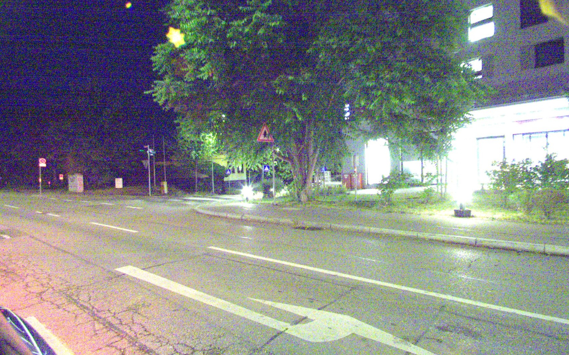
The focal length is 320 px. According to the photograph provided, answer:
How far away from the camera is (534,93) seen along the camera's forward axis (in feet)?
55.4

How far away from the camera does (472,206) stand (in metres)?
10.4

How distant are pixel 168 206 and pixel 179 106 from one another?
7.63m

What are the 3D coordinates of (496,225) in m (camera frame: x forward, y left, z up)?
(7.37, -4.87, -1.08)

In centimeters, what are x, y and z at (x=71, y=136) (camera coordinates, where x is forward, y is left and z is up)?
(2866, 1947, 364)

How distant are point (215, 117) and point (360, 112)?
5647 mm

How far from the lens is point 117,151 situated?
101 ft

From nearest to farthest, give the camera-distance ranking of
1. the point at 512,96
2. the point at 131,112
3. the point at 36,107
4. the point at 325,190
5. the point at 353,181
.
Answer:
the point at 512,96 → the point at 325,190 → the point at 353,181 → the point at 131,112 → the point at 36,107

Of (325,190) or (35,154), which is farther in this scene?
(35,154)

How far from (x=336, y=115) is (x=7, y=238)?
970cm

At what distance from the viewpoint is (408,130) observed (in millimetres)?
12658

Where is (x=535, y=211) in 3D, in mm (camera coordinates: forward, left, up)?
(8781, -6874, -916)

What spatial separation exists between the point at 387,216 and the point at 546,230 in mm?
3495

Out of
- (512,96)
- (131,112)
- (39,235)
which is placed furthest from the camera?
(131,112)

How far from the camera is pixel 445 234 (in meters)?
6.81

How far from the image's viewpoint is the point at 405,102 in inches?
341

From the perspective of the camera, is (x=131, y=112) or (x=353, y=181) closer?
(x=353, y=181)

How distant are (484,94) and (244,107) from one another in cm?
688

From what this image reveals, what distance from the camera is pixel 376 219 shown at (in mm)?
8649

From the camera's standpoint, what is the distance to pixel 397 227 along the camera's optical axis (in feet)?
25.0

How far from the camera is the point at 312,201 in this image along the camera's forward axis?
1288 centimetres

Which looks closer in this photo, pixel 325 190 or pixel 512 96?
pixel 512 96

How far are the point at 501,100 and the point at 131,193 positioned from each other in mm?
29484
